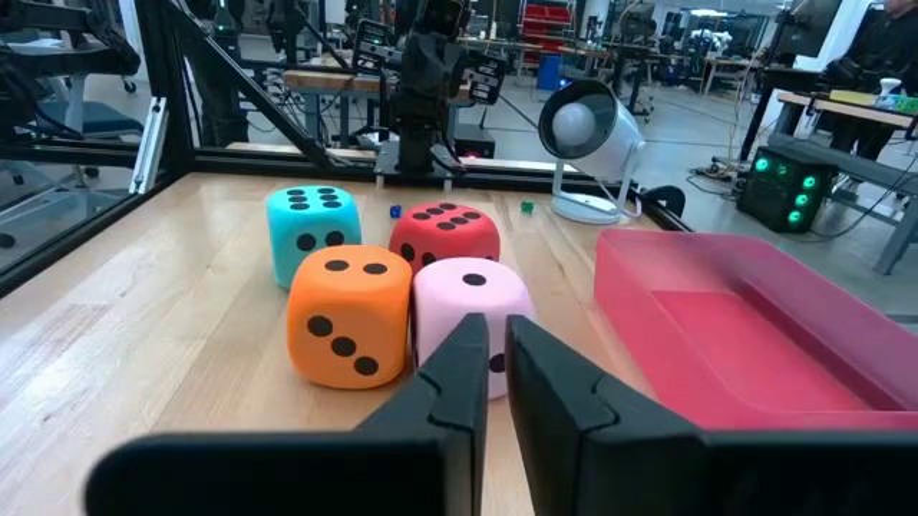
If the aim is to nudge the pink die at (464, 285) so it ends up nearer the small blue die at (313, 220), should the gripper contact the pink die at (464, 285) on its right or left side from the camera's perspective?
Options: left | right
right
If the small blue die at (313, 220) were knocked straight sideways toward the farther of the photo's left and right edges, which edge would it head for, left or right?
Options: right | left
right
